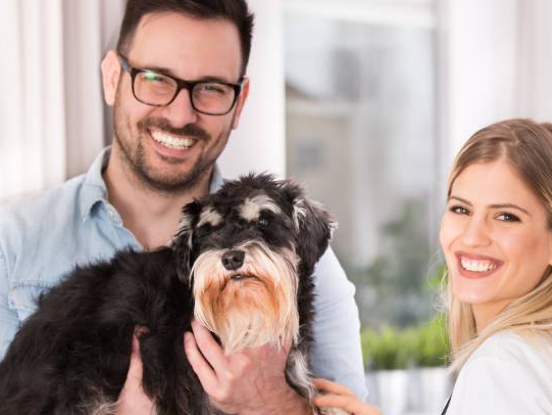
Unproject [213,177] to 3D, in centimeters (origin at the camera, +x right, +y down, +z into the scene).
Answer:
(-18, -9, 230)

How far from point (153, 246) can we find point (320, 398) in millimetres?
626

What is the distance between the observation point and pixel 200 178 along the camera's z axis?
220 cm

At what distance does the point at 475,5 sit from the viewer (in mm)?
4369

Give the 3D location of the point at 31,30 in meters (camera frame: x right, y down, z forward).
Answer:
(-0.82, -0.59, 2.74)

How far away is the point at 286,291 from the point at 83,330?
503mm

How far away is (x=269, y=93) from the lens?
3.41 metres

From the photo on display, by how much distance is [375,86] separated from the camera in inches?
186

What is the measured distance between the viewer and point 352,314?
2.32 m

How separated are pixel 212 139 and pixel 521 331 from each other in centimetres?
102

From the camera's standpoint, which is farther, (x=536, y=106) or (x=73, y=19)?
(x=536, y=106)

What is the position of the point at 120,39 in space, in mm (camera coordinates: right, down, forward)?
(-422, -457, 2214)

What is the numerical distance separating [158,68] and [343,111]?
2622mm

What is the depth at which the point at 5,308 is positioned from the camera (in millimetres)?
2050

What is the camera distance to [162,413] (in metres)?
1.91

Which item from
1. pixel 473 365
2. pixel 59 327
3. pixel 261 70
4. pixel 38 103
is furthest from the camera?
pixel 261 70

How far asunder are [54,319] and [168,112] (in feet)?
1.96

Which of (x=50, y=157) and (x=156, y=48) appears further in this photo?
(x=50, y=157)

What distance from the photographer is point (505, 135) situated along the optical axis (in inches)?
66.2

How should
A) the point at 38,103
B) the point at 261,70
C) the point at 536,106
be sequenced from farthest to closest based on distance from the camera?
the point at 536,106, the point at 261,70, the point at 38,103

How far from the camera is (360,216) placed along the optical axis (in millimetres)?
4663

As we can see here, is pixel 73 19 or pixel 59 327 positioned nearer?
pixel 59 327

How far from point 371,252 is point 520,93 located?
1.23 m
